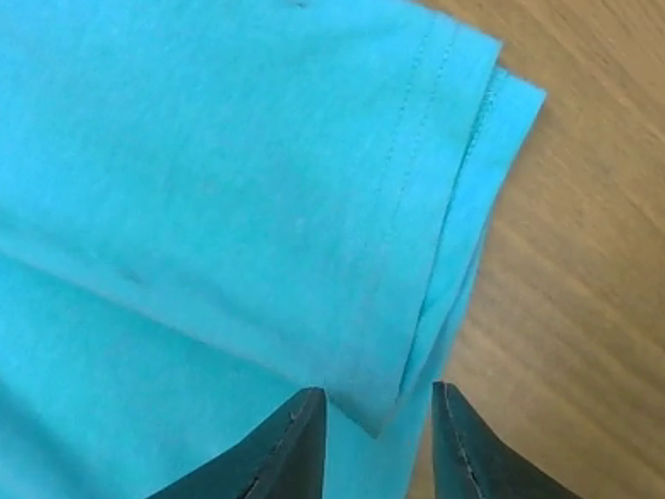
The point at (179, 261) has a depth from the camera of 18.8 centimeters.
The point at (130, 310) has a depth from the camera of 18.9 centimeters.
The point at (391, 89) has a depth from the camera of 18.4 centimeters.
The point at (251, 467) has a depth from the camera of 9.5 centimeters.
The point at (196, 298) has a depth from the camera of 18.9 centimeters.
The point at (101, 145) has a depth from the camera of 18.6 centimeters.
